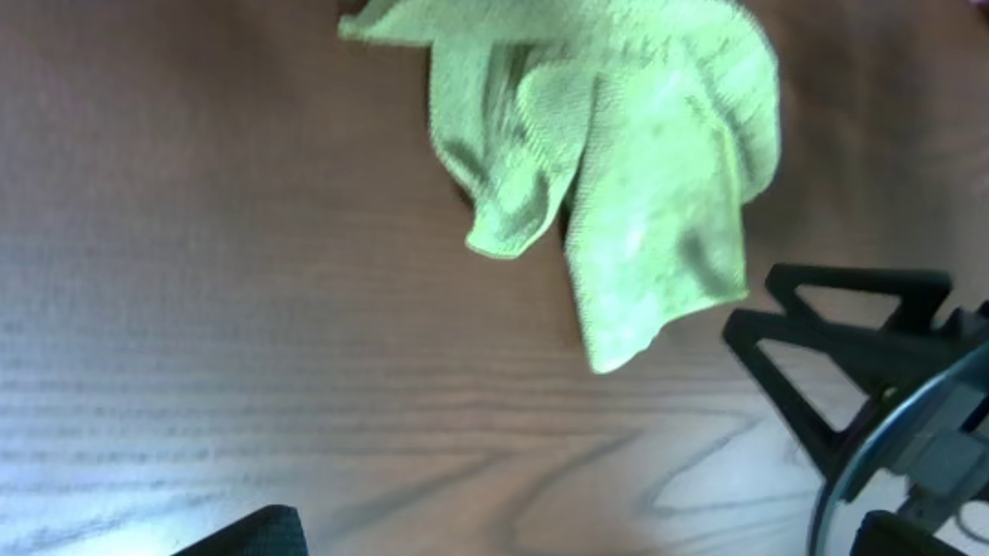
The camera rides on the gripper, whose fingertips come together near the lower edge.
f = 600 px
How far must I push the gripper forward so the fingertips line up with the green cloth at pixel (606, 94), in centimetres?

16.8 centimetres.

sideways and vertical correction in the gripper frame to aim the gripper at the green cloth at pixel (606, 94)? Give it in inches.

0.5 inches right and 2.1 inches up.

